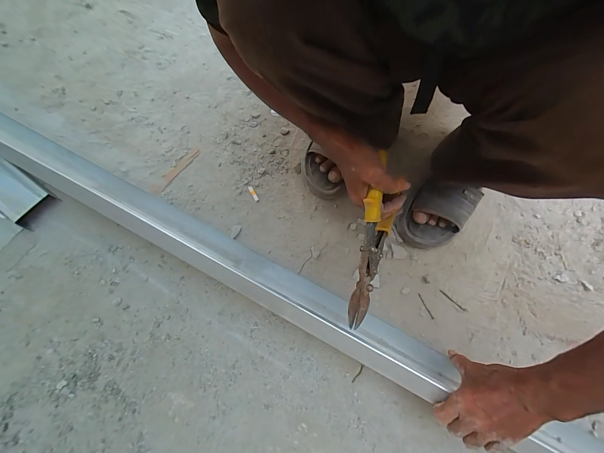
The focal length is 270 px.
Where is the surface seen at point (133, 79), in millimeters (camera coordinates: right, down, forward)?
(-406, -353, 651)

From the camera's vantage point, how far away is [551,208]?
54.2 centimetres

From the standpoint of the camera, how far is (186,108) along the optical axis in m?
0.62

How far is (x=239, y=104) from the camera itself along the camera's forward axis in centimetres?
62.3

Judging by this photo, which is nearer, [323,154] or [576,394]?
[576,394]

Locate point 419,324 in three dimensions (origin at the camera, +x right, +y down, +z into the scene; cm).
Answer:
(20.8, 17.4, 48.0)

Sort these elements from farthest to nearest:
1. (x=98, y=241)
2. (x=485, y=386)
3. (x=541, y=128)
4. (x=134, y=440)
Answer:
1. (x=98, y=241)
2. (x=134, y=440)
3. (x=485, y=386)
4. (x=541, y=128)

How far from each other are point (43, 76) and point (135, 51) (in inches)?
8.84

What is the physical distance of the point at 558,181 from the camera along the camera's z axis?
0.672 ft

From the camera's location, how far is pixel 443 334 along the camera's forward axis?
0.47 metres

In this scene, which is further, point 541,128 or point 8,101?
point 8,101

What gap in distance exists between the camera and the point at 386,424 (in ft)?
1.42

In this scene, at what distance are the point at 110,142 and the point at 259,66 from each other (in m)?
0.53

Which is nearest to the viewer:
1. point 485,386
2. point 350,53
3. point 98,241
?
point 350,53

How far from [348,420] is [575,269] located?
49.9cm

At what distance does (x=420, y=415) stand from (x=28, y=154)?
83.4 cm

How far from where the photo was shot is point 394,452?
1.386 feet

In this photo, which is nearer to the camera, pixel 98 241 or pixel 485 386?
pixel 485 386

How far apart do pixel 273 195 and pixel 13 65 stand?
0.74 meters

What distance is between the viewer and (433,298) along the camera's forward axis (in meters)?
0.49

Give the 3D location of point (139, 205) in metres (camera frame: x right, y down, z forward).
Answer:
(-0.313, -0.040, 0.519)

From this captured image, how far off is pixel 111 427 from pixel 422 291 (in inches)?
22.46

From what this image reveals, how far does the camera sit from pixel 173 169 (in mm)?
575
